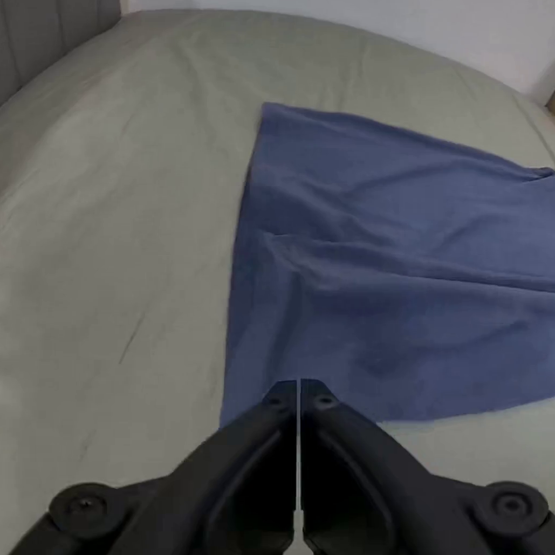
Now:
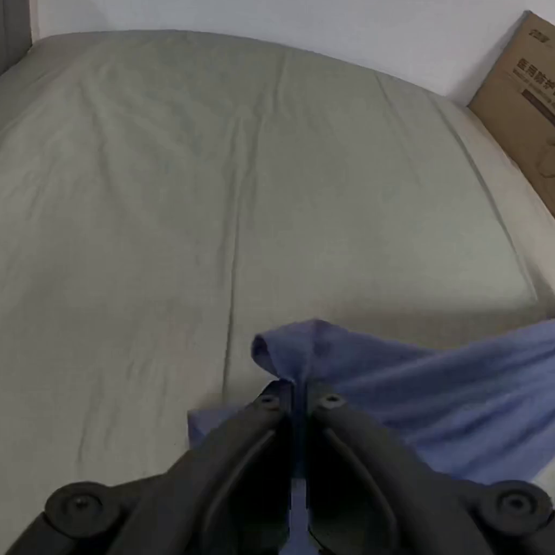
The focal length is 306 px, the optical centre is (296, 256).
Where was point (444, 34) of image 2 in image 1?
[520, 28]
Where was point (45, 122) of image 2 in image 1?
[138, 70]
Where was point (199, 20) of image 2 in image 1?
[283, 2]
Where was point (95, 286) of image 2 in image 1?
[178, 192]
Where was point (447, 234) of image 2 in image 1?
[526, 205]
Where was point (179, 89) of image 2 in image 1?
[268, 53]
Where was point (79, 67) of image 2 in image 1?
[169, 33]
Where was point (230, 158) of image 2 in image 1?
[318, 109]
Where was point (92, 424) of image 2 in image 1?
[148, 317]
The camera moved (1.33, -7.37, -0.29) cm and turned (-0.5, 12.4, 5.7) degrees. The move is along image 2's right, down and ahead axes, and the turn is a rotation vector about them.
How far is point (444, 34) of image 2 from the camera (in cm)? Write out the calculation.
Same point in image 1: (520, 28)
Lens distortion: too large to triangulate
Depth ≈ 76.5 cm
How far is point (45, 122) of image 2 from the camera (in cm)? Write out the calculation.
Same point in image 1: (138, 70)
Lens distortion: too large to triangulate
Depth ≈ 33.0 cm
